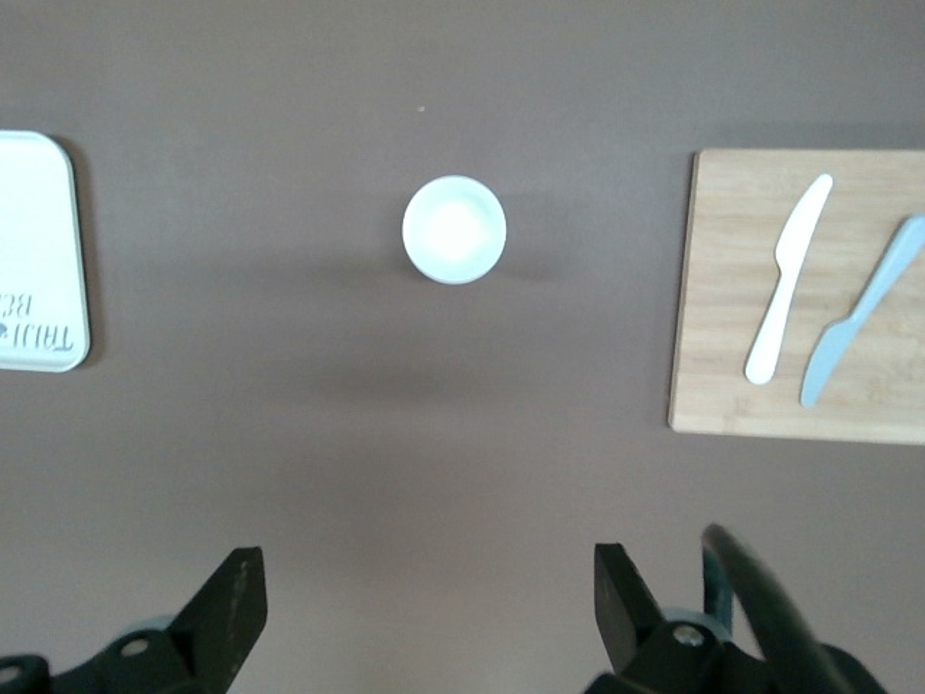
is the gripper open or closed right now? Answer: Open, jaws wide apart
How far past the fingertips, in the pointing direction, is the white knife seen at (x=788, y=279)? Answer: around 300 mm
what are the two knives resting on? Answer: Both knives are lying on a light wooden board.
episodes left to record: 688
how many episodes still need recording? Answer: 688 episodes
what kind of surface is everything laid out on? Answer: Everything is on a plain, flat grey-brown surface.
